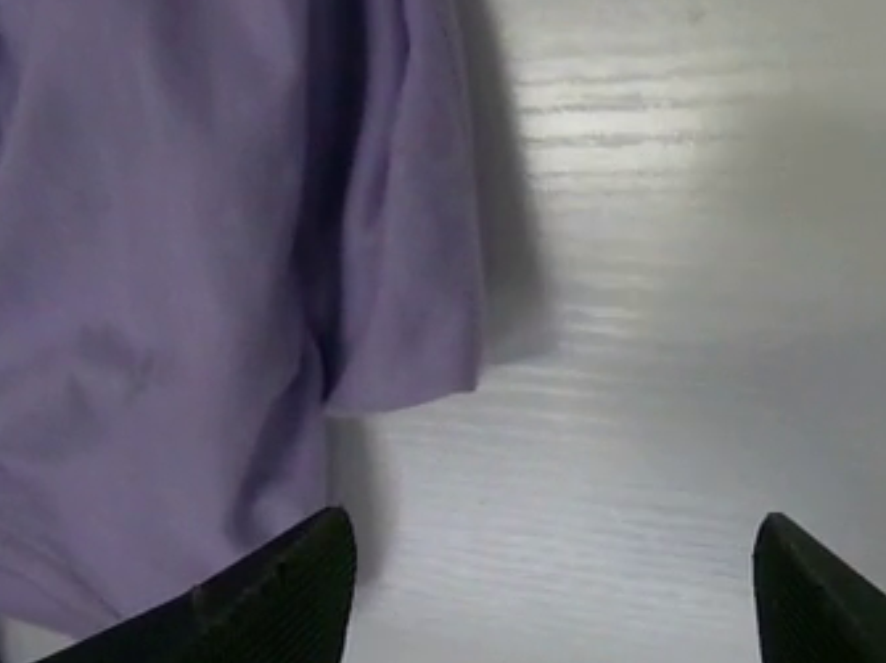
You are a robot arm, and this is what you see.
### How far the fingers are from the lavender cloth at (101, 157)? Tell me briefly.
0.112 metres from the fingertips.

